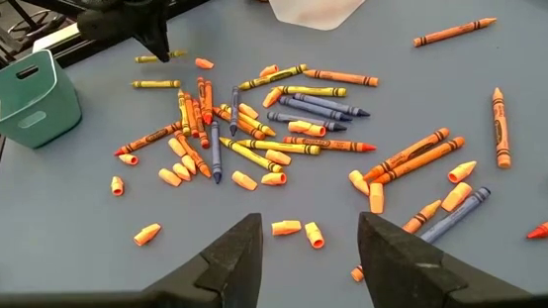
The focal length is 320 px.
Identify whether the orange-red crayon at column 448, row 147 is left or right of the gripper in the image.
Right
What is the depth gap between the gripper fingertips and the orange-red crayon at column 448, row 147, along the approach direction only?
About 0.175 m
